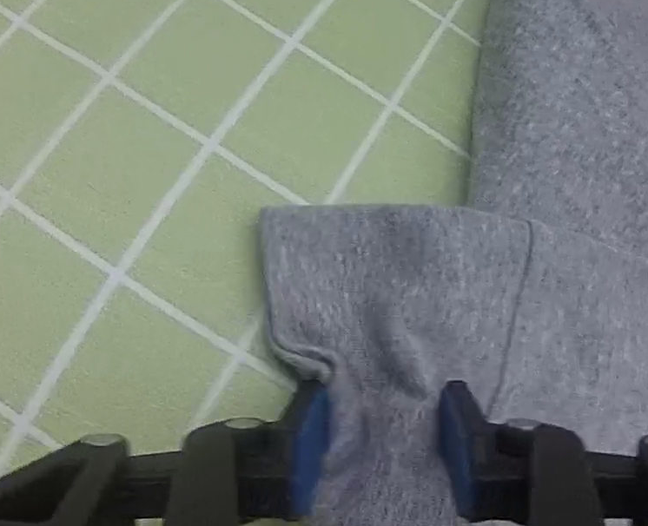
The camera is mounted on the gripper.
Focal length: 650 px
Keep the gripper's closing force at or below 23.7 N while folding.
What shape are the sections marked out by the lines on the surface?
Roughly square

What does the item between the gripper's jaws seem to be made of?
Soft knit fabric

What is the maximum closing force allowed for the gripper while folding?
23.7 N

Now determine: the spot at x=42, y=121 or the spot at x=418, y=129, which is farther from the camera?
the spot at x=418, y=129

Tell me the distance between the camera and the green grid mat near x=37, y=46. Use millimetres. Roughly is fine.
~182 millimetres

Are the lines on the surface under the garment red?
No, they are white.

